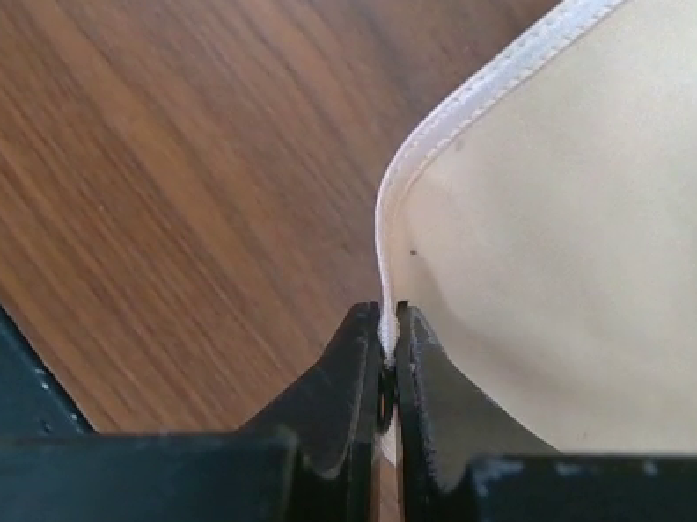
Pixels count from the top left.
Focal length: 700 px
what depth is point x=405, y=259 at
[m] 0.168 m
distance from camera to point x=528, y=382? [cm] 16.7 cm
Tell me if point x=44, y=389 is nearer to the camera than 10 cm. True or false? false
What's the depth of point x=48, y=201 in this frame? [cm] 20.6 cm
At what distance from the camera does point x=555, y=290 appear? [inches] 6.1 in
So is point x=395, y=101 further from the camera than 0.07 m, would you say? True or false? true
